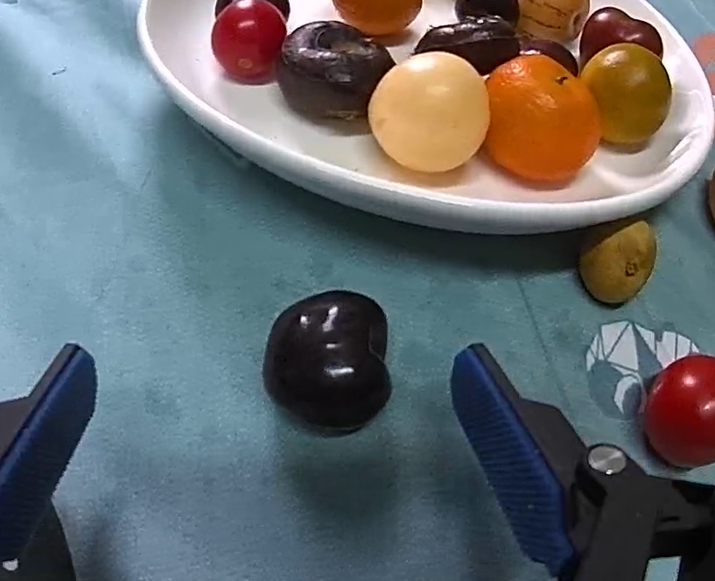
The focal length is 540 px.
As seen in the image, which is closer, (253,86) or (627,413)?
(627,413)

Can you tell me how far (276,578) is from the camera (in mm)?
115

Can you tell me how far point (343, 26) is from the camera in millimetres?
185

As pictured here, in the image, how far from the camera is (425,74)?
15.2cm

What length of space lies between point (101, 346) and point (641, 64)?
0.695ft

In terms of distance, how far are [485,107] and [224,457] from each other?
0.417 feet

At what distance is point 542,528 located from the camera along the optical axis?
7.8 centimetres

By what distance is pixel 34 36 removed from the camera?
22.7 cm

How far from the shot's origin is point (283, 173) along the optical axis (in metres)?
0.143

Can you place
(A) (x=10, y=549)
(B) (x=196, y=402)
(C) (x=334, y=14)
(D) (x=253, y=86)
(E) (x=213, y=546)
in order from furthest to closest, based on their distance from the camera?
1. (C) (x=334, y=14)
2. (D) (x=253, y=86)
3. (B) (x=196, y=402)
4. (E) (x=213, y=546)
5. (A) (x=10, y=549)

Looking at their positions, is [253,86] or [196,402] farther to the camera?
[253,86]

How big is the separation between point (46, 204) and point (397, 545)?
15.9cm

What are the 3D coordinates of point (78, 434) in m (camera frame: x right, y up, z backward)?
(-0.057, -0.032, -0.100)

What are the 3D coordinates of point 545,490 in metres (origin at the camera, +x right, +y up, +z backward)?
(0.031, -0.033, -0.079)

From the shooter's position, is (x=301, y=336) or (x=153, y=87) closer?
(x=301, y=336)

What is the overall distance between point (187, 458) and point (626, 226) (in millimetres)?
143

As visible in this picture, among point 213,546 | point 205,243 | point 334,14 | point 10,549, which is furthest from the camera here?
point 334,14

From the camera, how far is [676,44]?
212 millimetres

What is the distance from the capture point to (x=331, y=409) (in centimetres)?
12.4

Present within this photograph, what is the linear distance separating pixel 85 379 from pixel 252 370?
0.050m

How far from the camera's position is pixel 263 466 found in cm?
13.1

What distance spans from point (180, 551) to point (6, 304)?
0.095m

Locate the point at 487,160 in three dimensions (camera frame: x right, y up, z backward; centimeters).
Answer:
(4.7, 4.4, -18.3)
